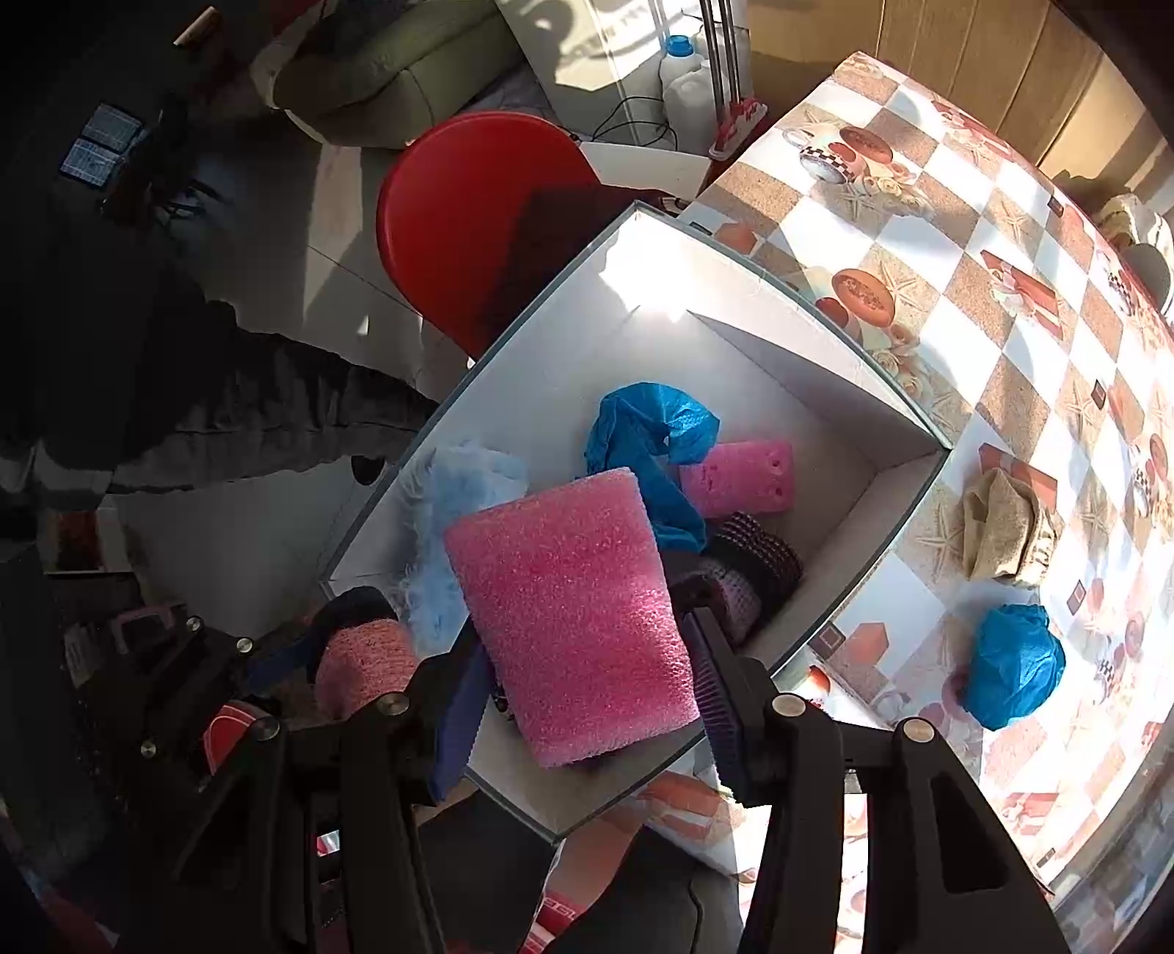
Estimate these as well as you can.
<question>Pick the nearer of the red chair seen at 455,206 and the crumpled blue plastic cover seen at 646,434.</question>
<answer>The crumpled blue plastic cover.</answer>
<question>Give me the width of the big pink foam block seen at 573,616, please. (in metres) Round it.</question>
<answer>0.05 m.</answer>
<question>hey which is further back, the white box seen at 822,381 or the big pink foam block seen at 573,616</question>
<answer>The white box.</answer>
